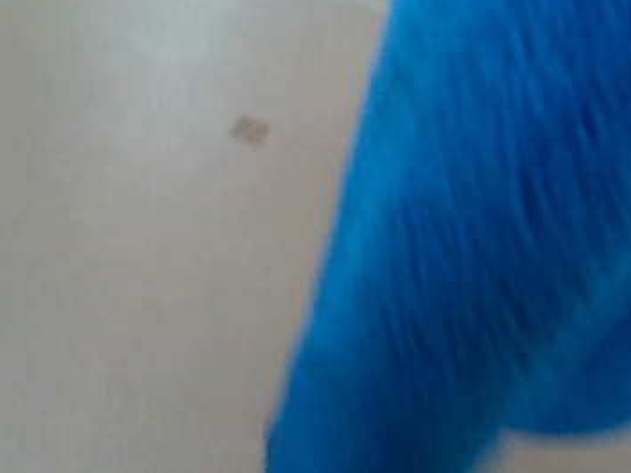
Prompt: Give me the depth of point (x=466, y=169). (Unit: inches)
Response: 4.5 inches

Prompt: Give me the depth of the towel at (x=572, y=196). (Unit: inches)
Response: 4.5 inches

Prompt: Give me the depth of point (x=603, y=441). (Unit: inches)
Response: 15.5 inches

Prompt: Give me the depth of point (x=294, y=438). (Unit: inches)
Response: 5.9 inches

